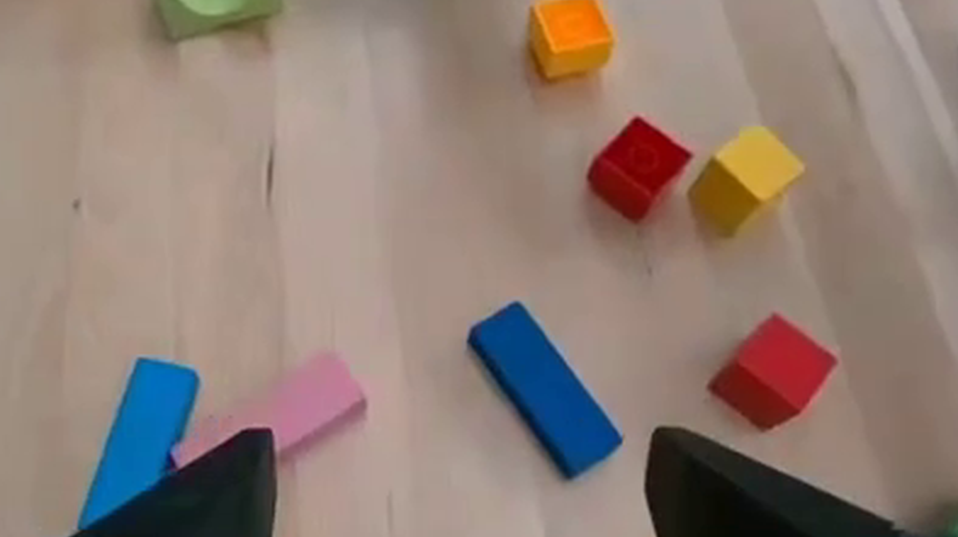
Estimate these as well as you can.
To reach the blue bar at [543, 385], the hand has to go right.
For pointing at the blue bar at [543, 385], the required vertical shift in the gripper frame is down.
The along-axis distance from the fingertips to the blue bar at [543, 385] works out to 19.2 cm.
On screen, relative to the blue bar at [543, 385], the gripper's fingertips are lower.
